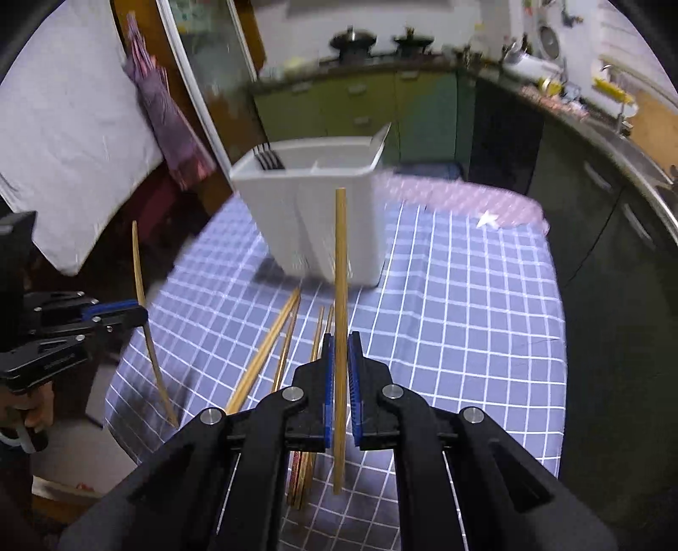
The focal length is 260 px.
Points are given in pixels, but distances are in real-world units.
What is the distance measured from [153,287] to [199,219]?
0.58m

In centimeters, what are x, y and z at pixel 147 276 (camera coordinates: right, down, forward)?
(-137.7, -2.4, 154.3)

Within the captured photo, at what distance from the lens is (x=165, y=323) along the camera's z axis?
0.34 metres

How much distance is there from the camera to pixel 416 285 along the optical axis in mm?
304

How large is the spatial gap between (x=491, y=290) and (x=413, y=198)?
202mm

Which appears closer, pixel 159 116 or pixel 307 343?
pixel 307 343

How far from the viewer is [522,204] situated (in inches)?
14.11

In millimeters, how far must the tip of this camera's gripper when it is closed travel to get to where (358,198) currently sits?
132

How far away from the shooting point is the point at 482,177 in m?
1.24

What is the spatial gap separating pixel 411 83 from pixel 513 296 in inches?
61.06

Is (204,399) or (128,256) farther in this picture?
(128,256)

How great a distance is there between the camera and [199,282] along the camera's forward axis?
382 millimetres

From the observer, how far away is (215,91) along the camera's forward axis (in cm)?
96.9

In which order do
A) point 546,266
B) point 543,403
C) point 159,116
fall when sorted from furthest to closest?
point 159,116 > point 546,266 > point 543,403

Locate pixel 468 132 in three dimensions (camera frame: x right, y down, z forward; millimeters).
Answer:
(800, -888, 1248)

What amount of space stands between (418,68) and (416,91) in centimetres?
16.8

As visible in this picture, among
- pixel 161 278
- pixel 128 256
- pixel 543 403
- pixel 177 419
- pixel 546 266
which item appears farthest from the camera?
pixel 161 278

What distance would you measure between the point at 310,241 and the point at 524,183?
101.8 cm

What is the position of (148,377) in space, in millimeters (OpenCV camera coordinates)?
(-274, 142, 288)

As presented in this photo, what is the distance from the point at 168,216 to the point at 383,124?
145.4 centimetres

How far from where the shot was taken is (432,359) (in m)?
0.25

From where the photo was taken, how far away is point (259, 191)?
0.769 ft

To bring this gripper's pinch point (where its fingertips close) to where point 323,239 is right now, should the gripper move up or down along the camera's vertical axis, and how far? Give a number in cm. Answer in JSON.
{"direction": "up", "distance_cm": 7.8}

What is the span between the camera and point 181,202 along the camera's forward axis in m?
1.34

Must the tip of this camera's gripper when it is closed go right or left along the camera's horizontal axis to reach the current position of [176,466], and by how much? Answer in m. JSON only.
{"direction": "left", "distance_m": 0.045}

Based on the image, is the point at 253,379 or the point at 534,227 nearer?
the point at 253,379

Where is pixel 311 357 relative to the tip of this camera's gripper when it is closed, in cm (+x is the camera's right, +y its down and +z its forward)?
(-2.8, 4.7, 14.2)
